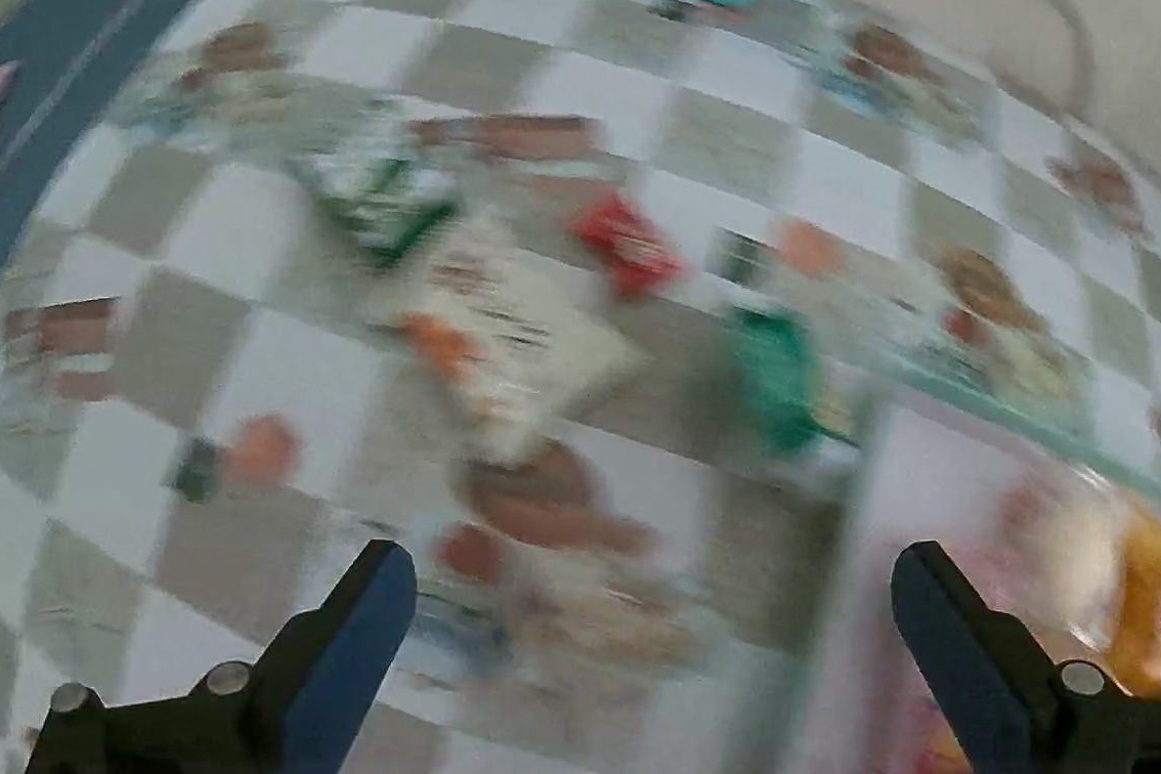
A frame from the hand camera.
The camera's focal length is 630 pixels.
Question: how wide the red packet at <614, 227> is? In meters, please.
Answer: 0.025

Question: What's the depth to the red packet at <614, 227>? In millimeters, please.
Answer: 249

